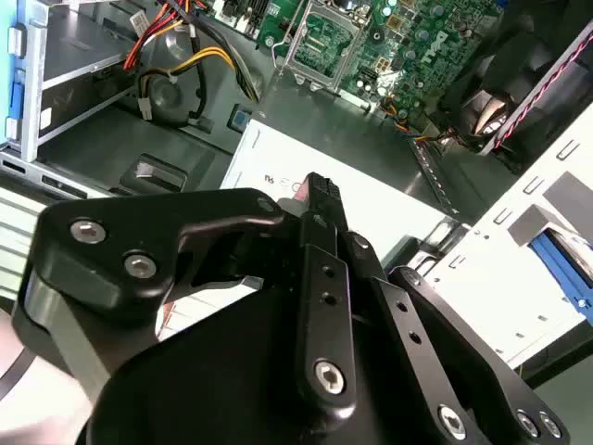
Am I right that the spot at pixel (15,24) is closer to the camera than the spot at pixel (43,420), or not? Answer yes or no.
Yes

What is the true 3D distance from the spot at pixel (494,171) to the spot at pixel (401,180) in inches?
About 2.3 inches, straight-line.

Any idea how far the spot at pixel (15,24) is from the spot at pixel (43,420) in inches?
Roughly 15.5 inches in a straight line.

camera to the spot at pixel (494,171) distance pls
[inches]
The camera is 9.0 inches from the spot at pixel (494,171).

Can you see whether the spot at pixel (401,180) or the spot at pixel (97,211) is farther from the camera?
My answer is the spot at pixel (401,180).

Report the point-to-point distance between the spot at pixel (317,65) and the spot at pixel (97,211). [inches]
The distance is about 10.5 inches.

